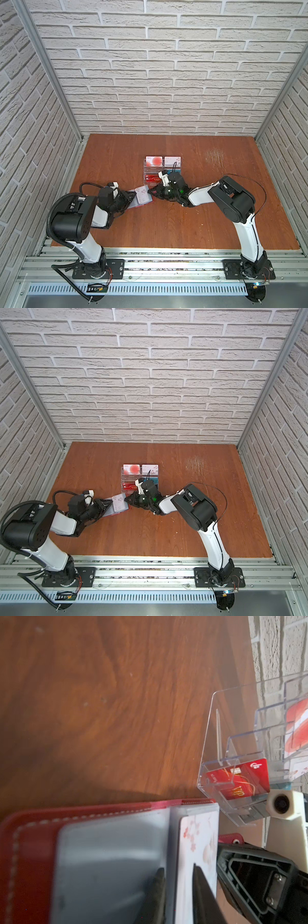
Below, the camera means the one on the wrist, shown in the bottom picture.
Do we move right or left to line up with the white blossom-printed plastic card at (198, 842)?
right
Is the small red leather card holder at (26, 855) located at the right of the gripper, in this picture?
no
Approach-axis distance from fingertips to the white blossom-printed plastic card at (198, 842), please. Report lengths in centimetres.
approximately 2.4 centimetres
